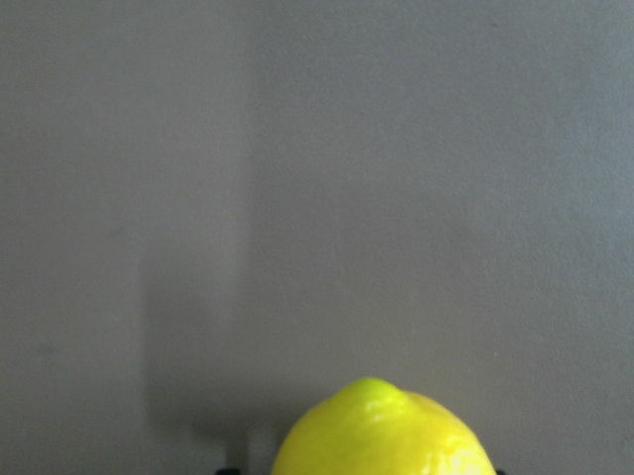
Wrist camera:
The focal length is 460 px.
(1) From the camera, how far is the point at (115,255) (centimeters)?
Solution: That's 15.4cm.
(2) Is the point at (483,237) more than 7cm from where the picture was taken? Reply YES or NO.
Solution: YES.
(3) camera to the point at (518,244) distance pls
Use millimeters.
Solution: 148mm or so.
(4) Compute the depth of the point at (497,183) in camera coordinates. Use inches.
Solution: Maybe 5.8in.
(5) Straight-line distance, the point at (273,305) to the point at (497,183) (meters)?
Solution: Estimated: 0.083m.
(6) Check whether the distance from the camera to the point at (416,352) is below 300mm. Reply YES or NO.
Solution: YES.
